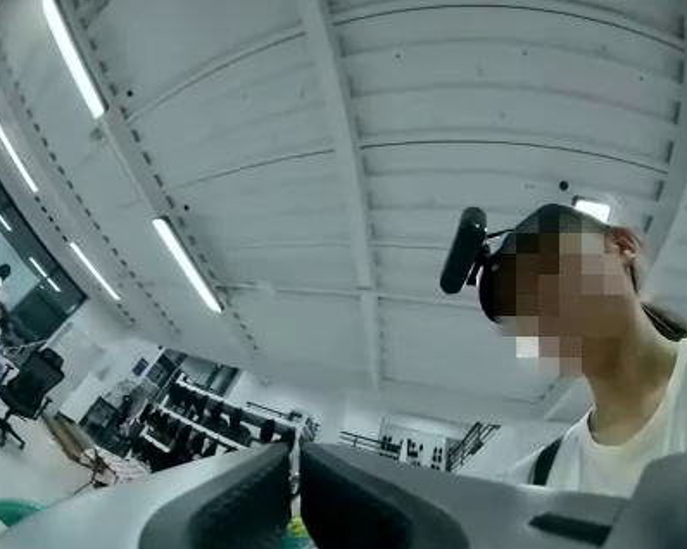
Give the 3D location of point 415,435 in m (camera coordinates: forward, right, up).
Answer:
(5.548, 1.852, -3.778)

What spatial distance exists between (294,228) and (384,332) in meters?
1.417

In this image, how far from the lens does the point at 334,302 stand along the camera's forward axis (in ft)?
8.757

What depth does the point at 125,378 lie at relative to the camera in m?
4.289

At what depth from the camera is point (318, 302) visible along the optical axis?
9.009 ft

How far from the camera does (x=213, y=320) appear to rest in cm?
357.2

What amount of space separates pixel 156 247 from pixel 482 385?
4422 millimetres

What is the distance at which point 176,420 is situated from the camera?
8.209 feet

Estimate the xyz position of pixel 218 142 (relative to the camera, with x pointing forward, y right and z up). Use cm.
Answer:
(183.2, -93.1, 107.2)

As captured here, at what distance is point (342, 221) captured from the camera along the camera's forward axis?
2066 mm

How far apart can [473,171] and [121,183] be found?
11.043 ft

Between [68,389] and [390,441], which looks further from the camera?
[390,441]

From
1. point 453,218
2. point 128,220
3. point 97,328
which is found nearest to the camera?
point 453,218

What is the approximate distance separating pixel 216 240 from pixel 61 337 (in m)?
4.303

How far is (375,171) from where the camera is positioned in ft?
5.737

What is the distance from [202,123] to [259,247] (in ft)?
3.939

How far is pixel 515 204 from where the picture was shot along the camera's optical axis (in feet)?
5.303

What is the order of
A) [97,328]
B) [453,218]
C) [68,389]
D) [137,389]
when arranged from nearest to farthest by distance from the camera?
1. [453,218]
2. [68,389]
3. [97,328]
4. [137,389]

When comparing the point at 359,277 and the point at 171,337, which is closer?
the point at 359,277

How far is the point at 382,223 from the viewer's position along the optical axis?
1984 mm

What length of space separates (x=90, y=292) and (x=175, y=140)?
460.3cm

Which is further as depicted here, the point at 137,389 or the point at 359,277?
the point at 137,389

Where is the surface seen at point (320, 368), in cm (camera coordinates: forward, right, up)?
(365.9, -31.9, -138.0)
